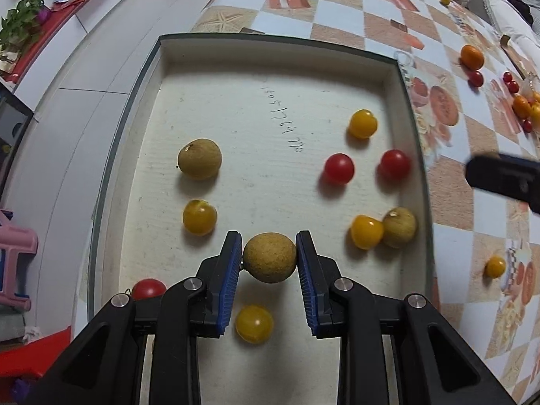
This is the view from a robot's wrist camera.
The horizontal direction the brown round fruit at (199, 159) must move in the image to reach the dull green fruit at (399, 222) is right.
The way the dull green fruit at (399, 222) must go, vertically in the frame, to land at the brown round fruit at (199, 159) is up.
